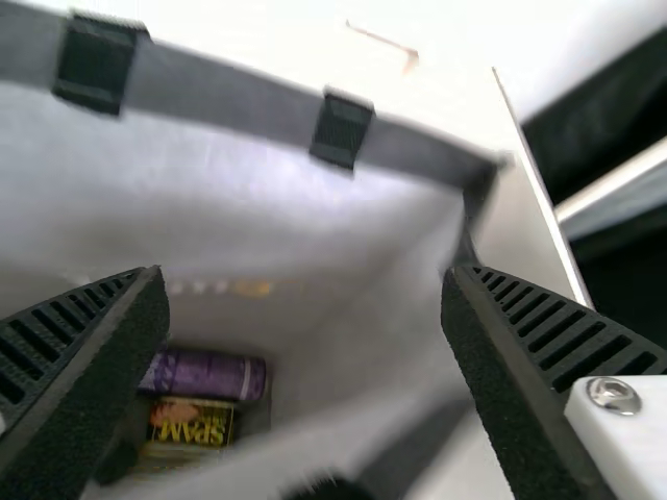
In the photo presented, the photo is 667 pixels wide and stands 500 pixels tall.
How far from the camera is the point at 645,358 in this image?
0.072 m

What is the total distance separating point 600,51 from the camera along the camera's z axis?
1.304 feet

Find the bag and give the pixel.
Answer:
(343,251)

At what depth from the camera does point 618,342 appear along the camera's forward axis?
75 millimetres

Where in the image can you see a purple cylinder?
[210,376]

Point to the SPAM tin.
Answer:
(192, 424)
